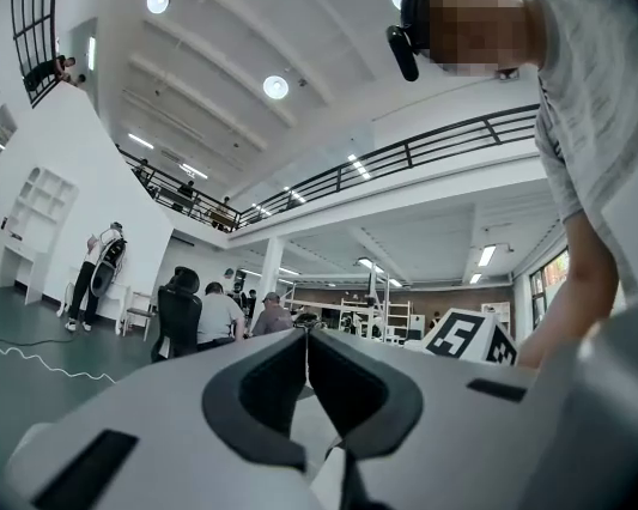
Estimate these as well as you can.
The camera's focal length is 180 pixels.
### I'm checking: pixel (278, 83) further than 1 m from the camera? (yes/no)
yes

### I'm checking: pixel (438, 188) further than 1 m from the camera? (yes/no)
yes

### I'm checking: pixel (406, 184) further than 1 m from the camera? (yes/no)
yes

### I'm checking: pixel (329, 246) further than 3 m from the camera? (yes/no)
yes

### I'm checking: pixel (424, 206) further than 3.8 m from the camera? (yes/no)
no

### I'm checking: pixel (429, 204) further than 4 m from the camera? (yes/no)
no

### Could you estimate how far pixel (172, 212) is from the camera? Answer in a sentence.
Along the camera's viewing axis, pixel (172, 212) is 3.78 m out.

